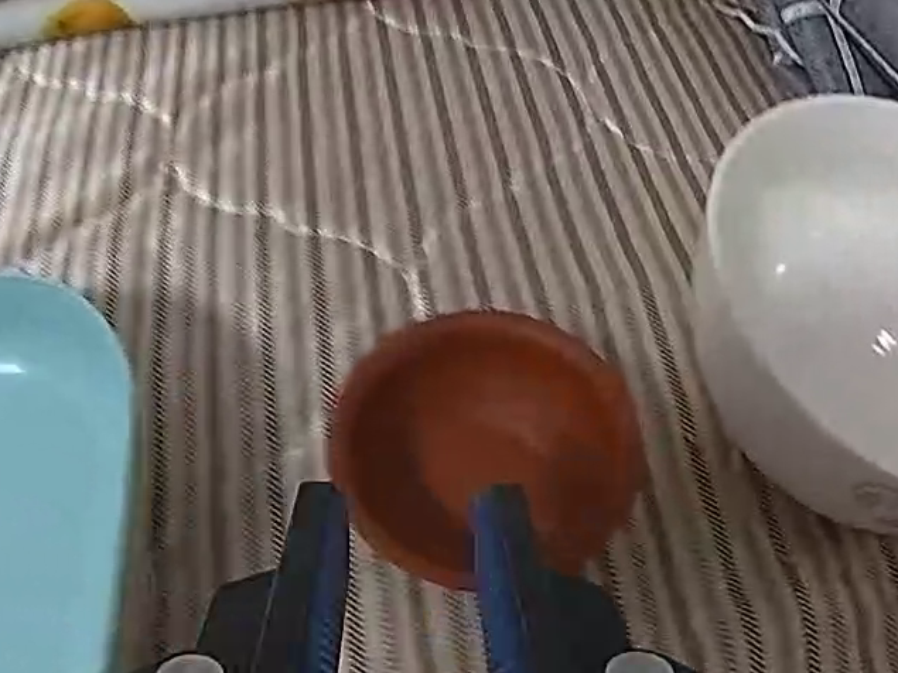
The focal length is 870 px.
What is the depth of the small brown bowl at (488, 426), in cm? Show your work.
Real size ≈ 7.2 cm
Opposite edges: (330, 471), (639, 425)
Apparent size = √((639 − 330)² + (471 − 425)²) = 312 px
Depth = focal length × real size / apparent size = 870 × 7.2 / 312 = 20.1 cm
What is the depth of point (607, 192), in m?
0.277
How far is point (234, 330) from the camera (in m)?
0.246
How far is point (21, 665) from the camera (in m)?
0.181
